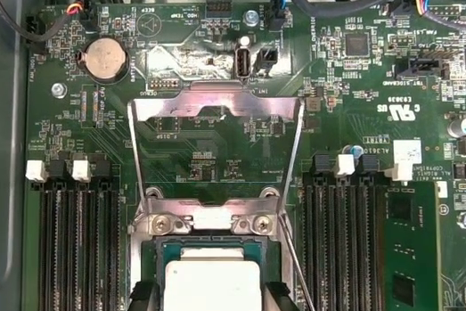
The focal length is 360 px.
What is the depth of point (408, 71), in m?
0.164
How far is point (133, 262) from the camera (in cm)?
16.5
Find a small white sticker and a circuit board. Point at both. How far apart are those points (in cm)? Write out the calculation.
Small white sticker: pixel (406, 149), depth ≈ 16.8 cm
Circuit board: pixel (384, 81), depth ≈ 17.0 cm
Gap in the image plane ≈ 3.4 cm
Depth gap = 17.0 - 16.8 = 0.2 cm
Straight-line distance = √(gap in the image plane² + depth gap²) = √(3.4² + 0.2²) = 3.4 cm
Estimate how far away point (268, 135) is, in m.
0.170
